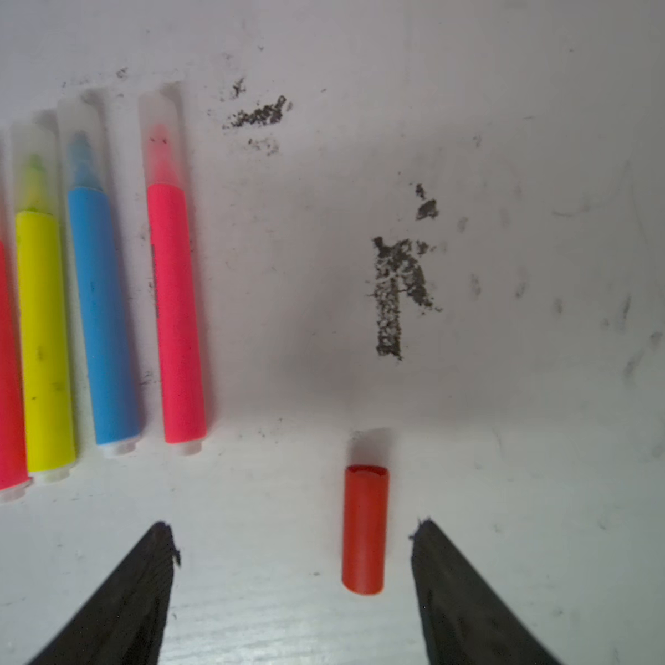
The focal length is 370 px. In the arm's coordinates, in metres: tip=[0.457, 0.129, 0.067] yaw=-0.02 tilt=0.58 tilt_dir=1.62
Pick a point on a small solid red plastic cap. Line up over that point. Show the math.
Small solid red plastic cap: pixel (364, 479)
Where the gripper would land: (296, 479)
Gap right in the picture ≈ 0.026 m
Gap up in the picture ≈ 0.002 m
Picture right, in the arm's axes = (cos(yaw), sin(yaw)) = (cos(-0.02), sin(-0.02)) = (1.000, -0.020)
Picture up, in the arm's axes = (-sin(yaw), cos(yaw)) = (0.020, 1.000)
Move = gap right × picture right + gap up × picture up = 0.026 × (1.000, -0.020) + 0.002 × (0.020, 1.000) = (0.026, 0.001) m
Goal = tip + move = (0.457, 0.129) + (0.026, 0.001) = (0.483, 0.130) m
Distance to move = √(0.026² + 0.001²) = 0.026 m
Lined up before moving (within 0.02 m)? 0.026 ≥ 0.02, so no
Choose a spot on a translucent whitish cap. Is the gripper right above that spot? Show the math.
Translucent whitish cap: pixel (158, 112)
Where the gripper would land: (296, 479)
Gap right in the picture ≈ -0.056 m
Gap up in the picture ≈ 0.138 m
Picture right, in the arm's axes = (cos(yaw), sin(yaw)) = (cos(-0.02), sin(-0.02)) = (1.000, -0.020)
Picture up, in the arm's axes = (-sin(yaw), cos(yaw)) = (0.020, 1.000)
Move = gap right × picture right + gap up × picture up = -0.056 × (1.000, -0.020) + 0.138 × (0.020, 1.000) = (-0.053, 0.139) m
Goal = tip + move = (0.457, 0.129) + (-0.053, 0.139) = (0.404, 0.268) m
Distance to move = √((-0.053)² + 0.139²) = 0.149 m
Lined up (within 0.02 m)? 0.149 ≥ 0.02, so no
